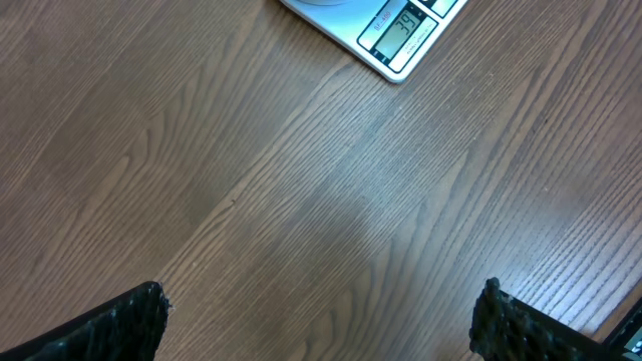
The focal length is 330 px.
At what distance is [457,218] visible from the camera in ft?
1.063

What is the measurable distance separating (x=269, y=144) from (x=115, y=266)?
0.718ft

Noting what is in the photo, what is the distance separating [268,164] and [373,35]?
0.172 metres

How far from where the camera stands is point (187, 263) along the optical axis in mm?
351

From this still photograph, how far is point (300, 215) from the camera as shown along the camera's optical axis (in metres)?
0.342

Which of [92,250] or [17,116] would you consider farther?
[17,116]

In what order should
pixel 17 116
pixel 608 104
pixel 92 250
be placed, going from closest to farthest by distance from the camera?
pixel 608 104 → pixel 92 250 → pixel 17 116

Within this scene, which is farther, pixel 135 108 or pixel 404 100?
pixel 135 108

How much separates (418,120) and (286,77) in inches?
5.88

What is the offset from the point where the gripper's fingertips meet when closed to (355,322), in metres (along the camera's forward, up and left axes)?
(0.231, -0.108, -0.033)

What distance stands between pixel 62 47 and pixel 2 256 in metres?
0.257

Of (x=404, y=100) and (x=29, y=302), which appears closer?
(x=404, y=100)

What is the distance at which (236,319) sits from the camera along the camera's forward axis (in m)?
0.339

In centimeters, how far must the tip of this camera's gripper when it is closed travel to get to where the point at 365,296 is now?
25.0

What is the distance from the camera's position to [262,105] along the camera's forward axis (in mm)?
357

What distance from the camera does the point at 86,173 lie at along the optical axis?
374 millimetres

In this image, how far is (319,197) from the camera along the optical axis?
1.119 ft

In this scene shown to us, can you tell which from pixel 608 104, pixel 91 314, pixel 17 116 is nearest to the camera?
pixel 91 314

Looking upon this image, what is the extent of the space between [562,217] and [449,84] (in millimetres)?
170

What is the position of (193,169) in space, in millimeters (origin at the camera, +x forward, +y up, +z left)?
(359, 13, 144)

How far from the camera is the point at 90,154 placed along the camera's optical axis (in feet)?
1.232

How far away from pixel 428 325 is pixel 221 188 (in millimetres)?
256

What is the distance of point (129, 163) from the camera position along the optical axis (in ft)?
1.209

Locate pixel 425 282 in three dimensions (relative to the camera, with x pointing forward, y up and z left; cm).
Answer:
(32.2, -10.0, -10.1)

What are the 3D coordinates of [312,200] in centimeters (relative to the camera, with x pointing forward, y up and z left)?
(34.2, -1.9, 1.2)

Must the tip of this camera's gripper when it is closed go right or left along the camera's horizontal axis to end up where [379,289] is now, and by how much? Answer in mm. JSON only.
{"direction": "right", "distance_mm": 57}

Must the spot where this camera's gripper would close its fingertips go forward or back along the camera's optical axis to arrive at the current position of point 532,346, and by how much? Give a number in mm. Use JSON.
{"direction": "back", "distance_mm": 25}
